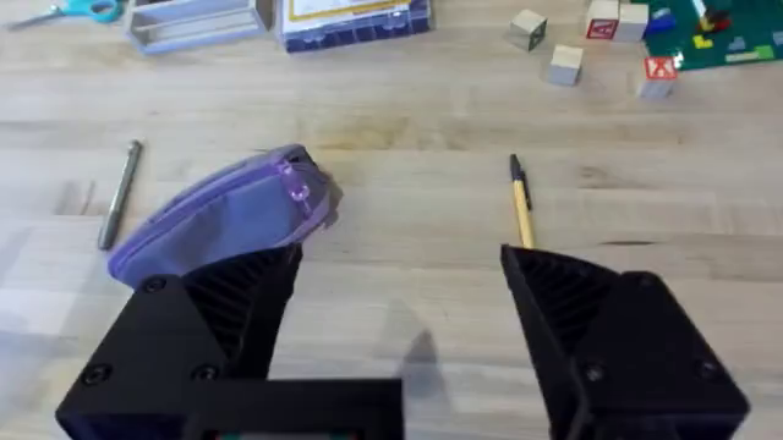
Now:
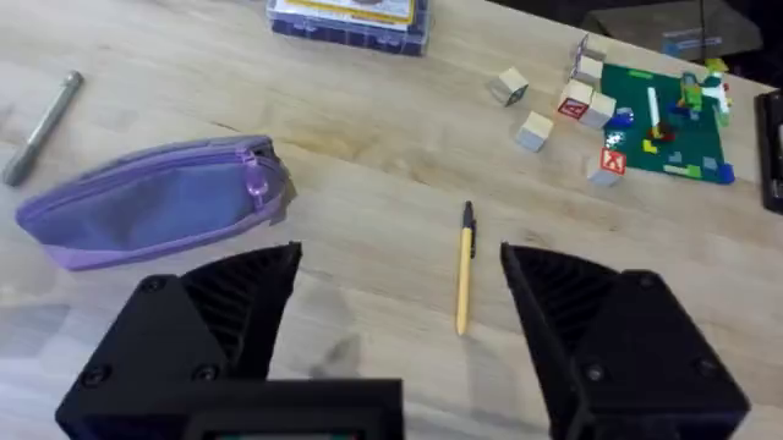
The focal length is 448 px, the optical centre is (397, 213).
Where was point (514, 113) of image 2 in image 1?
[540, 54]
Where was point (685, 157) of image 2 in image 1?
[749, 39]
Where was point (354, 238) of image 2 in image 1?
[406, 220]
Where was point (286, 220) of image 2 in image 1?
[339, 219]
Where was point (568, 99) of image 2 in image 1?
[594, 21]
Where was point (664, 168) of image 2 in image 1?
[727, 58]
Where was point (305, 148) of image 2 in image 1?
[341, 149]
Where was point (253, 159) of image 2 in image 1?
[289, 166]
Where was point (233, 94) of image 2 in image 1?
[266, 120]
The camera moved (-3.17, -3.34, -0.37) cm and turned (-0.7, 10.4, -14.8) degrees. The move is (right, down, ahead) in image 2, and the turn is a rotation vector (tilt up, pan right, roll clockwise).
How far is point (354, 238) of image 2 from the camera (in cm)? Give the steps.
Match in image 1: (406, 220)
Lens distortion: small
Corrected for the turn = (406, 220) rotated by (0.7, -10.4, 14.8) degrees = (324, 206)
Disparity in y = 206 - 238 = -32 px
Pixels from centre = 206 - 213 = -7 px
Depth = (focal length * move down - pixels from centre * move ahead) / disparity = (448 * (-3.34) - (-7) * (-0.37)) / (-32) = (-1496.32 - 2.59) / (-32) = -1498.91 / (-32) = 46.8 cm
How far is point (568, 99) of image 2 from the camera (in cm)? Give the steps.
Match in image 1: (594, 21)
Lens distortion: small
Corrected for the turn = (594, 21) rotated by (0.7, -10.4, 14.8) degrees = (544, 71)
Disparity in y = 71 - 99 = -28 px
Pixels from centre = 71 - 213 = -142 px
Depth = (focal length * move down - pixels from centre * move ahead) / disparity = (448 * (-3.34) - (-142) * (-0.37)) / (-28) = (-1496.32 - 52.54) / (-28) = -1548.86 / (-28) = 55.3 cm
